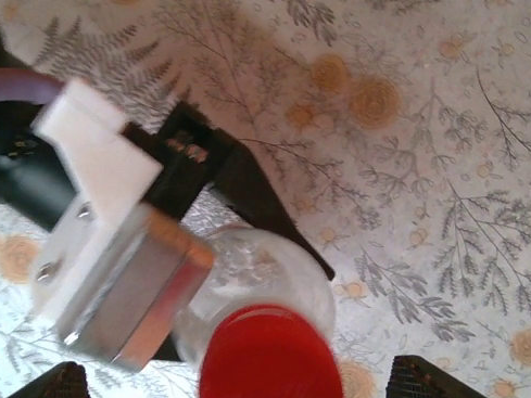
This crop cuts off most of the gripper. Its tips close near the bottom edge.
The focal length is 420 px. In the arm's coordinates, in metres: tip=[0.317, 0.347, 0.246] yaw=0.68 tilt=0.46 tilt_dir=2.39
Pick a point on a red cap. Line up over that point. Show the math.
Red cap: at (270, 386)
Going straight down, the gripper lands at: (239, 379)
Offset right in the image ≈ 0.007 m
Offset up in the image ≈ 0.004 m
Image right, in the arm's axes = (cos(yaw), sin(yaw)) = (cos(0.68), sin(0.68)) = (0.778, 0.629)
Image up, in the arm's axes = (-sin(yaw), cos(yaw)) = (-0.629, 0.778)
Move = offset right × image right + offset up × image up = 0.007 × (0.778, 0.629) + 0.004 × (-0.629, 0.778) = (0.003, 0.008) m
New position = tip + move = (0.317, 0.347) + (0.003, 0.008) = (0.320, 0.355) m
Length of the move = √(0.003² + 0.008²) = 0.009 m
Lined up to begin with (within 0.02 m)? 0.009 < 0.02, so yes
